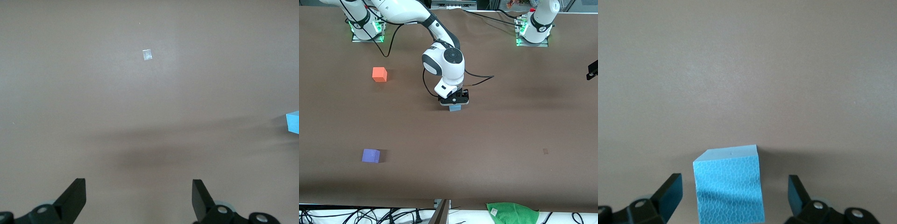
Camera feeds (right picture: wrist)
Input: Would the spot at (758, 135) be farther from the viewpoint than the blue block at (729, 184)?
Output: yes
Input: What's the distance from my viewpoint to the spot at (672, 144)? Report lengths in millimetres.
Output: 216 mm
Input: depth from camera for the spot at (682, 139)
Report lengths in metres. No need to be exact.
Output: 0.22 m
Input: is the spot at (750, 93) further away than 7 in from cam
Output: yes
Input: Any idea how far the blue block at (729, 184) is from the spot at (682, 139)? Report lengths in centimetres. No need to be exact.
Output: 10 cm
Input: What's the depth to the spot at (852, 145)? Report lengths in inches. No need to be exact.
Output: 9 in
